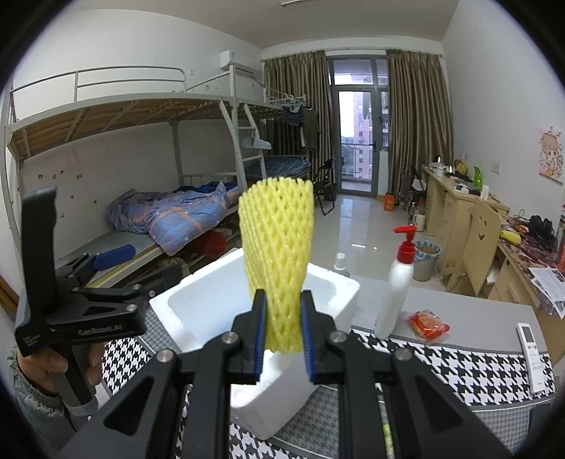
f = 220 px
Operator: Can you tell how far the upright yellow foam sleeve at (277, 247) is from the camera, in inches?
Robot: 4.8 inches
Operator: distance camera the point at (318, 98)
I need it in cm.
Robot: 310.8 centimetres
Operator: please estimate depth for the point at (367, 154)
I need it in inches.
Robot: 133.5 inches
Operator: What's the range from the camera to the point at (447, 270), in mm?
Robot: 1375 millimetres
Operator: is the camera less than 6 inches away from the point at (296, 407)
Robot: no
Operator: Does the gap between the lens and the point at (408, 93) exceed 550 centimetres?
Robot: no
